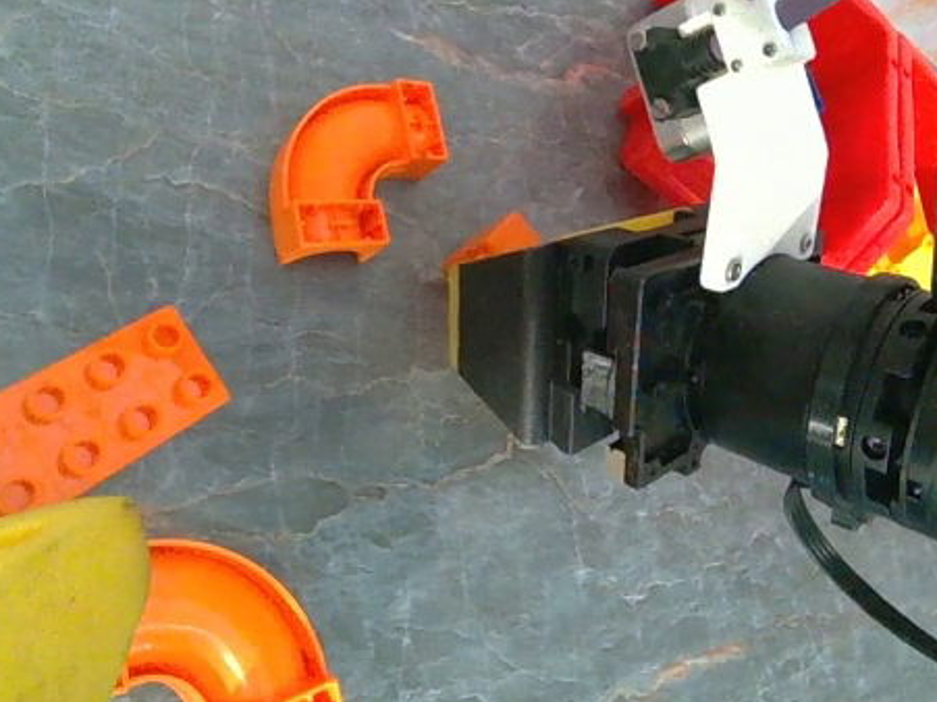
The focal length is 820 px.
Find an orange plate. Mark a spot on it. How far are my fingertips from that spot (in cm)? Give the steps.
Where the fingertips would meet: pixel (540, 534), depth ≈ 9.4 cm
Orange plate: pixel (77, 410), depth ≈ 20.4 cm
Ahead = object depth − fingertip depth = 20.4 − 9.4 = 11.0 cm
Right of the fingertips ≈ -11.5 cm
Down from the fingertips ≈ 1.0 cm
Straight-line distance = √(ahead² + right² + down²) = √(11.0² + (-11.5)² + 1.0²) = 15.9 cm
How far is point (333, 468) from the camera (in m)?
0.250
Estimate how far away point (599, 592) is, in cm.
29.5
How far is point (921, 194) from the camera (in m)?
0.531
